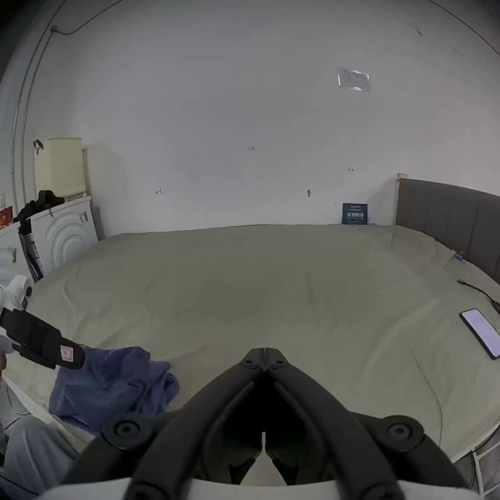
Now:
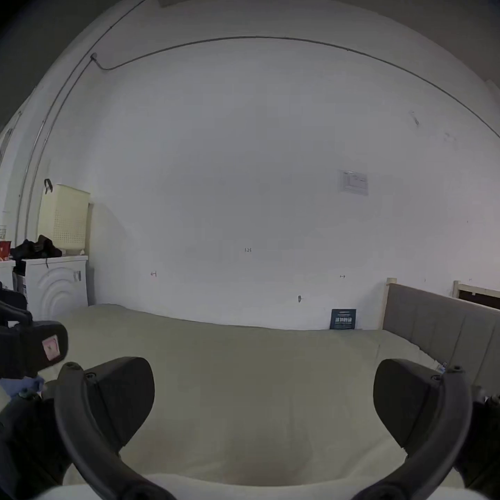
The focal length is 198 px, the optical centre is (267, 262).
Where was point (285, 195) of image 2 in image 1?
[284, 93]
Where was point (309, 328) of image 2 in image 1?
[320, 222]
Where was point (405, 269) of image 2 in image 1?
[415, 168]
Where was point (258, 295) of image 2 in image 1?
[266, 193]
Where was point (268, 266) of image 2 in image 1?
[272, 161]
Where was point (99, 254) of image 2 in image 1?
[101, 190]
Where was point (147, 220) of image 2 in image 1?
[144, 141]
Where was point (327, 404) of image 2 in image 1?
[345, 276]
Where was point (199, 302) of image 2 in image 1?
[207, 209]
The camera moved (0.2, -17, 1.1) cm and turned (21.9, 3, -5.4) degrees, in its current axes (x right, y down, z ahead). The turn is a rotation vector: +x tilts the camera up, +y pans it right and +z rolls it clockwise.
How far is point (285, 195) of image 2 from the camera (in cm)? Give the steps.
In image 1: (284, 93)
Lens distortion: too large to triangulate
Depth by eye ~ 120.3 cm
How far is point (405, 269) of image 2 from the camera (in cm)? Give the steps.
In image 1: (415, 168)
Lens distortion: too large to triangulate
Depth by eye ~ 121.4 cm
